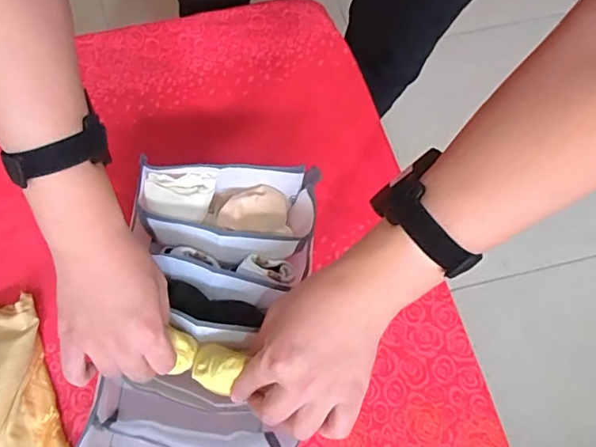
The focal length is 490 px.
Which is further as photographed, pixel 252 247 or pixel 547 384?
pixel 547 384

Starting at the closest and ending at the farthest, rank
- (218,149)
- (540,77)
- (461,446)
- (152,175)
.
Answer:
(540,77), (152,175), (461,446), (218,149)

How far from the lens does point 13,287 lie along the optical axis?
0.522m

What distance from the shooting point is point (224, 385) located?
44.0 centimetres

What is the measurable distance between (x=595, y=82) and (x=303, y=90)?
39.3cm

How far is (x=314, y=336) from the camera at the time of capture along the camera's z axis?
375 millimetres

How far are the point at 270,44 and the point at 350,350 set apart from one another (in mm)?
439

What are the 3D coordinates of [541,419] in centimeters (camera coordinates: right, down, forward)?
(54.8, 45.5, 126.5)

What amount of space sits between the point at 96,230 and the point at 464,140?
0.879 ft

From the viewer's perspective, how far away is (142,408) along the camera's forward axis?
51.5 centimetres

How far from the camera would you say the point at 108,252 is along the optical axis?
13.87 inches

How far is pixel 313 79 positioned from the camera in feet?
2.127

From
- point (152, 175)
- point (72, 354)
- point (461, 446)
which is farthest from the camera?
point (461, 446)

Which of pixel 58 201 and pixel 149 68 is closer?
pixel 58 201

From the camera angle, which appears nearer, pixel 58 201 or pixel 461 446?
pixel 58 201

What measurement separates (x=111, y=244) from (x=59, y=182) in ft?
0.202

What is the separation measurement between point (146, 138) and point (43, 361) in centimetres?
29.4

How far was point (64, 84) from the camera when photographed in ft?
0.989

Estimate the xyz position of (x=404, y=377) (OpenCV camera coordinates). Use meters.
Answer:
(0.109, 0.167, 0.560)

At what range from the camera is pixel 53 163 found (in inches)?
12.42

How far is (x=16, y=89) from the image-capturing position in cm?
27.9

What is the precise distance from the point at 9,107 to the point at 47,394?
34.6 centimetres

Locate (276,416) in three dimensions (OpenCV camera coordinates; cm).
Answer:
(-2.0, 15.1, 38.8)
